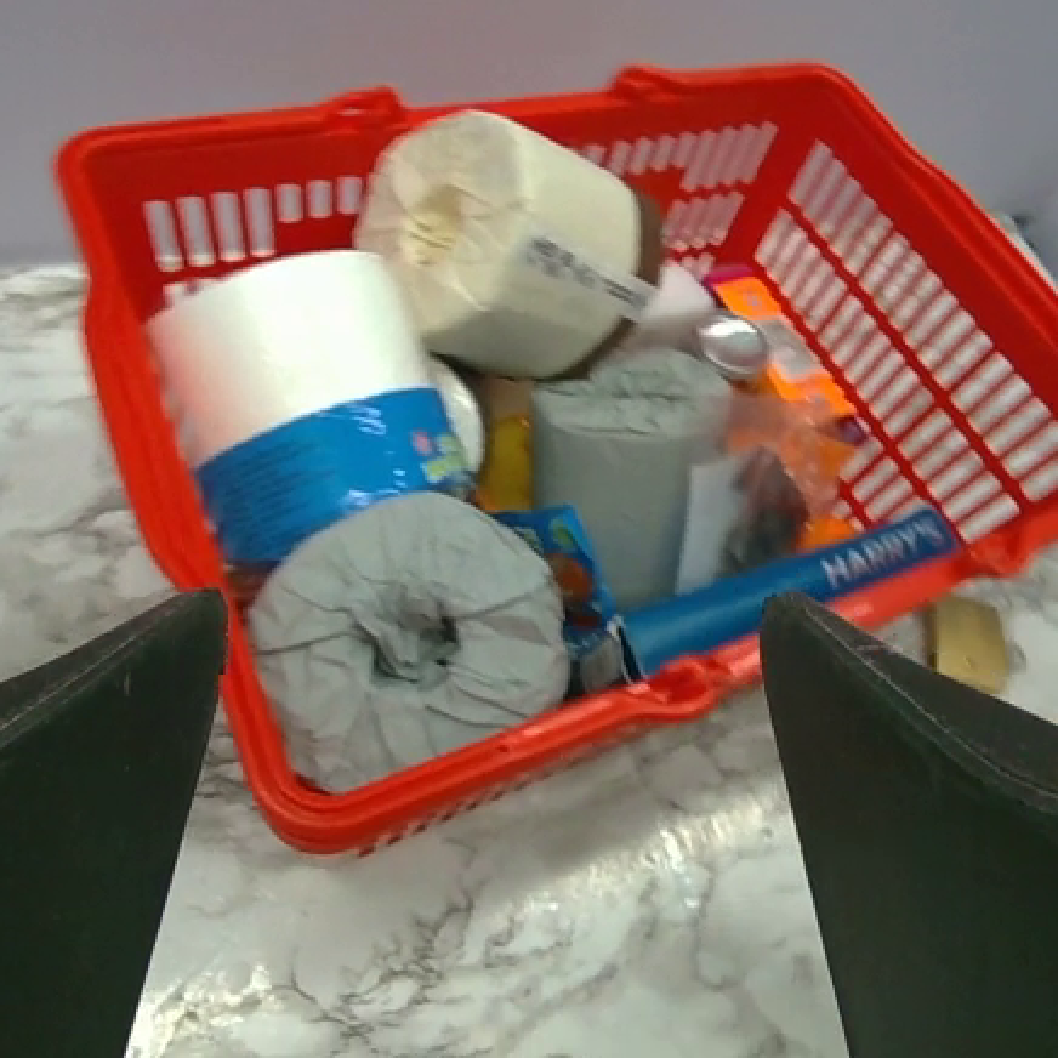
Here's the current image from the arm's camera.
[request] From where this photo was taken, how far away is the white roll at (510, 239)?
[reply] 41.2 cm
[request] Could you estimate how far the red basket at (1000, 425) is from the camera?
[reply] 51.8 cm
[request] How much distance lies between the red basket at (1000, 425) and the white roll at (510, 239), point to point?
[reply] 29.6 cm
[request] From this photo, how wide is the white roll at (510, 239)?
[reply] 14.7 cm
